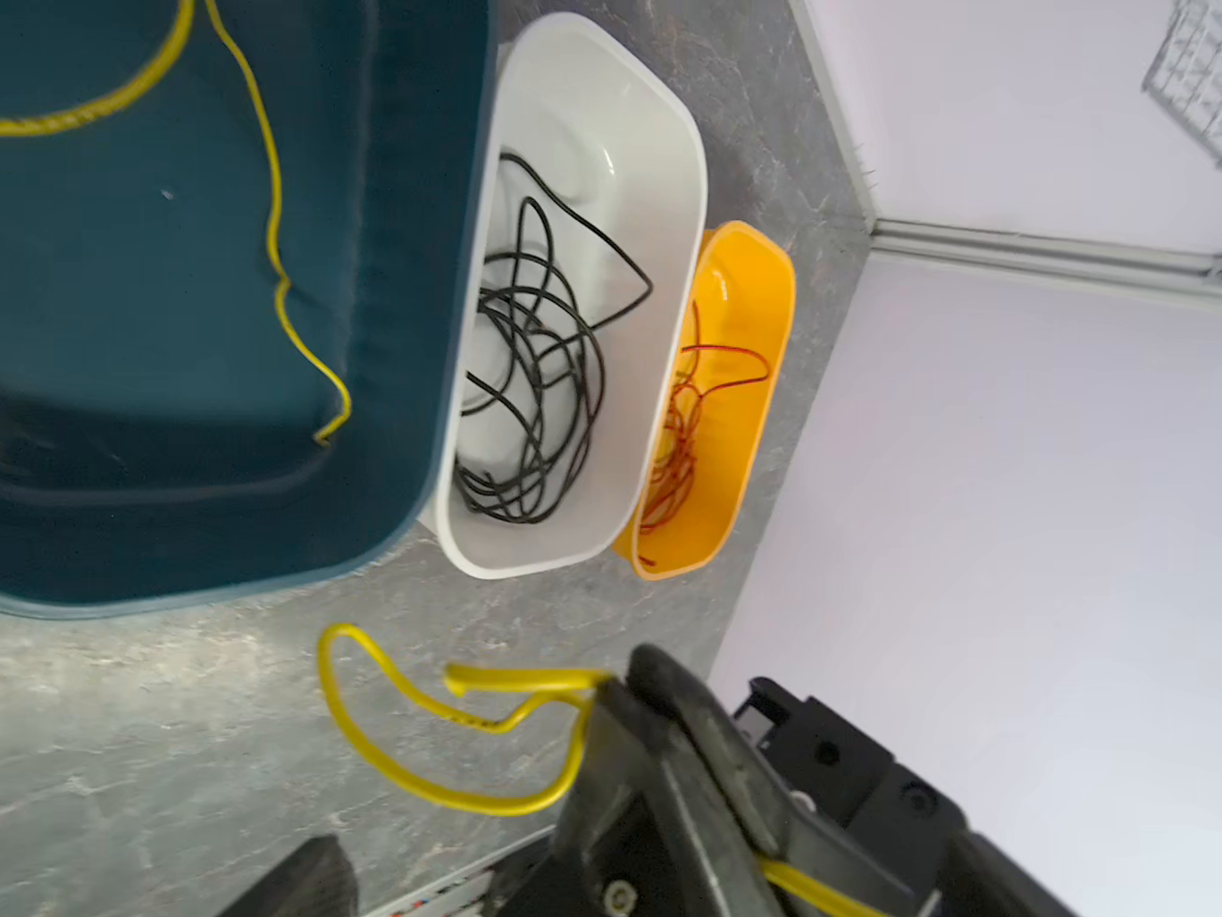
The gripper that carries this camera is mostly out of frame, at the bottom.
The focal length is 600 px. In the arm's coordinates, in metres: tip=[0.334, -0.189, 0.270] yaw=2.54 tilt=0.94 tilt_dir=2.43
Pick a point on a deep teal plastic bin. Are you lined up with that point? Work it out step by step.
Deep teal plastic bin: at (80, 404)
Where the gripper would land if it went straight down: (631, 877)
Offset right in the image: about 0.008 m, after correcting for the viewing angle (in raw pixels, the point is left of the landing spot)
Offset up in the image: about 0.015 m
Image right, in the arm's axes = (cos(yaw), sin(yaw)) = (cos(2.54), sin(2.54)) = (-0.824, 0.566)
Image up, in the arm's axes = (-sin(yaw), cos(yaw)) = (-0.566, -0.824)
Move = offset right * image right + offset up * image up = 0.008 * (-0.824, 0.566) + 0.015 * (-0.566, -0.824) = (-0.015, -0.008) m
Target = tip + move = (0.334, -0.189) + (-0.015, -0.008) = (0.319, -0.197) m
Distance to move = sqrt((-0.015)^2 + (-0.008)^2) = 0.017 m
Lined up (within 0.02 m)? 0.017 < 0.02, so yes
